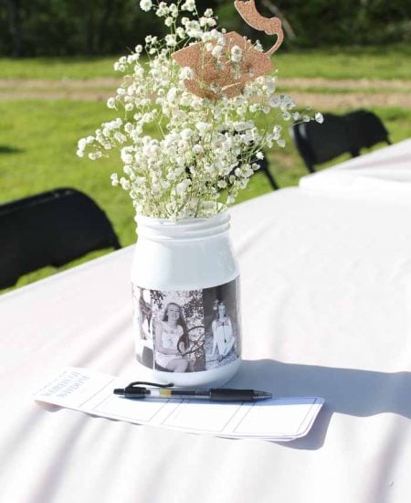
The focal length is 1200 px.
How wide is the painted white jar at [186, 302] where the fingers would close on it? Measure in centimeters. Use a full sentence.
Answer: The span of the painted white jar at [186, 302] from edge to edge is 9.6 cm.
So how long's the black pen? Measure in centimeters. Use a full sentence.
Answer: The physical length of the black pen comes to roughly 14.2 cm.
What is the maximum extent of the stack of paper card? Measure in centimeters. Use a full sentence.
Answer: The estimated length of the stack of paper card is 24.5 cm.
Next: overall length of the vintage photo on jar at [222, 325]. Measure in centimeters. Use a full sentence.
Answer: End to end, the vintage photo on jar at [222, 325] spans about 7.4 cm.
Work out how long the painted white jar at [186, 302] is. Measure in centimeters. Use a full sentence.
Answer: From one end to the other, the painted white jar at [186, 302] is roughly 15.0 cm.
